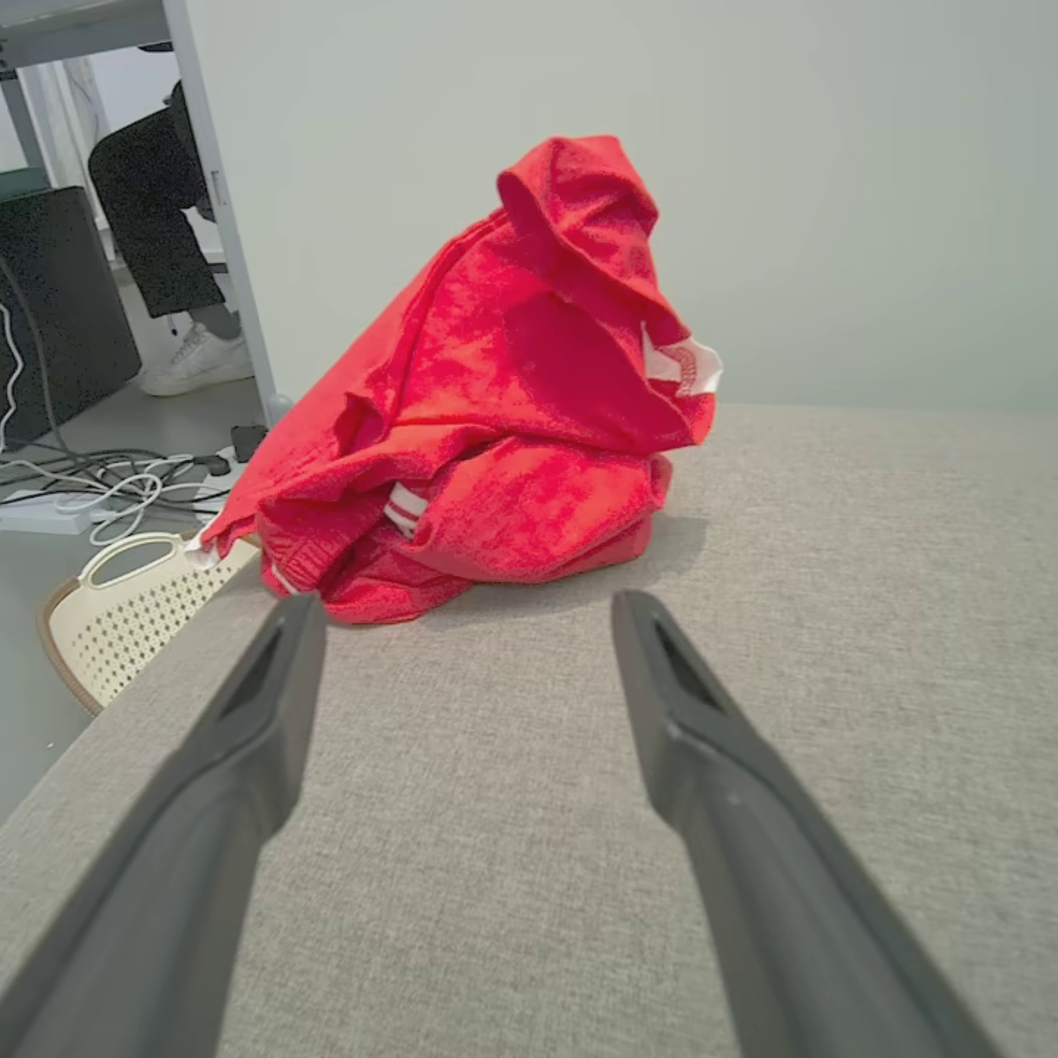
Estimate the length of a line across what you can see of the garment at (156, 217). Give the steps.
Real size ≈ 36.3 cm
Edge pixels: (133, 123), (181, 312)
Apparent size = sqrt((181 - 133)^2 + (312 - 123)^2) = 195 px
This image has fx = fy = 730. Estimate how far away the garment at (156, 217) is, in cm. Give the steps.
Depth = focal length * real size / apparent size = 730 * 36.3 / 195 = 135.9 cm
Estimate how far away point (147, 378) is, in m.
1.676
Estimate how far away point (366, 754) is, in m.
0.247
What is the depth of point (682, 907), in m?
0.191
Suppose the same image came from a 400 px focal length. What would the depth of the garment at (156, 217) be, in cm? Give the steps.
Depth = focal length * real size / apparent size = 400 * 36.3 / 195 = 74.5 cm
